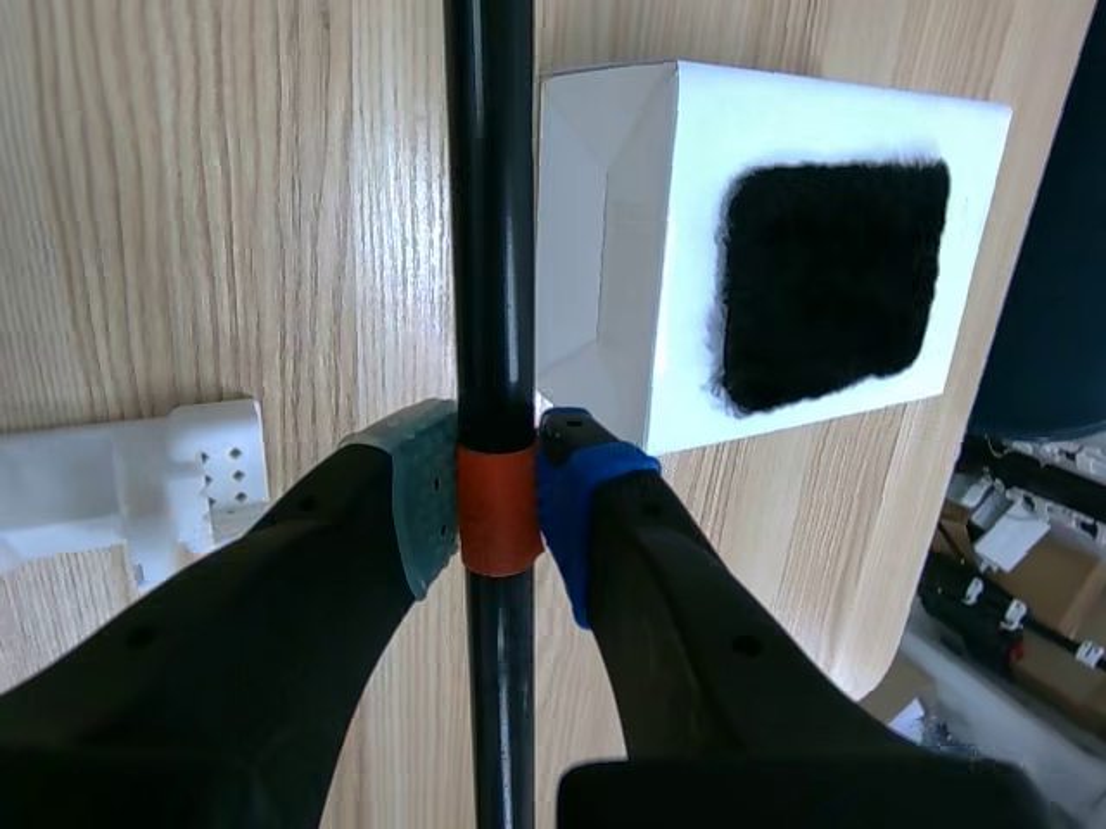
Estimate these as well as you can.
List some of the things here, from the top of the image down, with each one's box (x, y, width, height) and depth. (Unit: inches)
- white box: [537, 62, 474, 390], 7.6 in
- white plastic bracket: [0, 401, 270, 190], 7.7 in
- white plastic bracket: [1001, 599, 27, 31], 55.9 in

